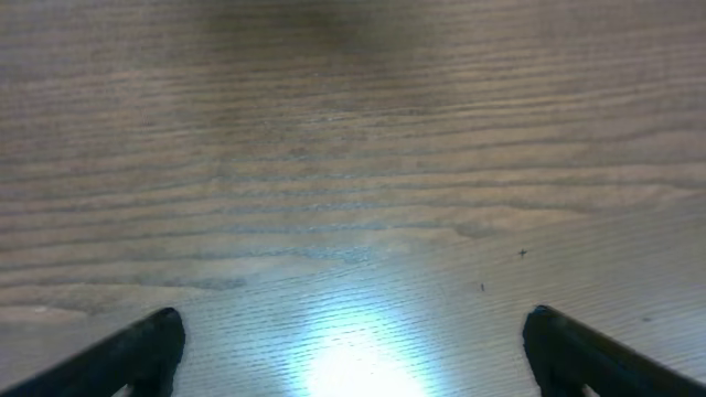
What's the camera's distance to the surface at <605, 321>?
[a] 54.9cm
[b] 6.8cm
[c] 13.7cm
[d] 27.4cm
[d]
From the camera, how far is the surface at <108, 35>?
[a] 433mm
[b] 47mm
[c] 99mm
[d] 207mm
[d]
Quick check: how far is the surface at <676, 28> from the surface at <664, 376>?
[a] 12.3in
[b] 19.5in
[a]
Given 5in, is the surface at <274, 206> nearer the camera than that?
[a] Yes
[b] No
[b]
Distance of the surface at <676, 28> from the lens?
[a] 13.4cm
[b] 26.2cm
[b]
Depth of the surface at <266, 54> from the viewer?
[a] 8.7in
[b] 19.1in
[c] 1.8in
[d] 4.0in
[a]
